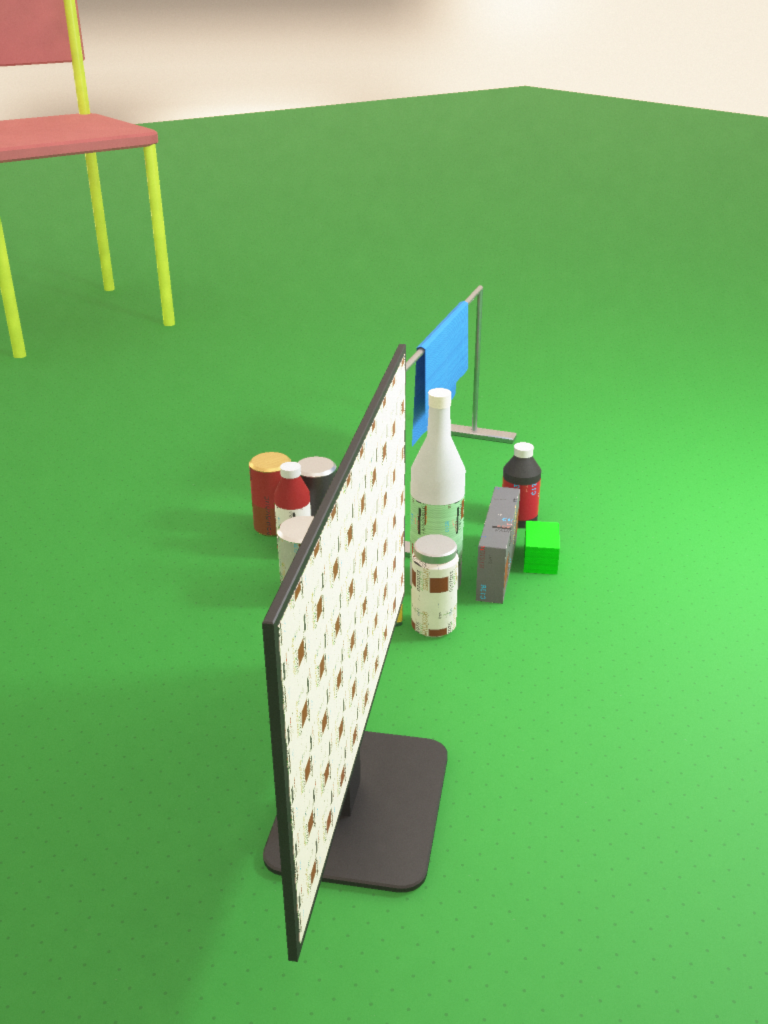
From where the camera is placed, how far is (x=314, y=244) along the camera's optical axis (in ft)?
10.592

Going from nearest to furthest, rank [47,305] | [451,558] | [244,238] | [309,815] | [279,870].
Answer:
1. [309,815]
2. [279,870]
3. [451,558]
4. [47,305]
5. [244,238]

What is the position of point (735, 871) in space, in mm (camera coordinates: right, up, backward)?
(356, -364, -1018)

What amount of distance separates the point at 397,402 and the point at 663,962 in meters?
0.611

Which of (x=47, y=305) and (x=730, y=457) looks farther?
(x=47, y=305)

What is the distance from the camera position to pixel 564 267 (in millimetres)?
2977

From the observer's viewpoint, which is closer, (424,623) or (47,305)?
(424,623)

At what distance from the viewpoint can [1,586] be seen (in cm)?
148.6

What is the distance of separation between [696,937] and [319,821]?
1.274ft

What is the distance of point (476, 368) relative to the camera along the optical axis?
6.135ft

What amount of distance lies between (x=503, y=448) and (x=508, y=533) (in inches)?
19.16

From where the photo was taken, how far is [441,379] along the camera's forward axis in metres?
1.612

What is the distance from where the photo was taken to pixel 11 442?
75.82 inches

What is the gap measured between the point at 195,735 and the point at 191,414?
97.3 cm

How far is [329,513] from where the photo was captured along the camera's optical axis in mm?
797

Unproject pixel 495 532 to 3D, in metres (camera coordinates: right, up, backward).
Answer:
(0.159, -0.029, -1.433)

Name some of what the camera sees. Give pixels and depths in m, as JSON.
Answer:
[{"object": "box", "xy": [497, 545], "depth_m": 1.402}, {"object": "bottle", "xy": [438, 481], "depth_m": 1.368}]

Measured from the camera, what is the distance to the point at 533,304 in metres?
2.665
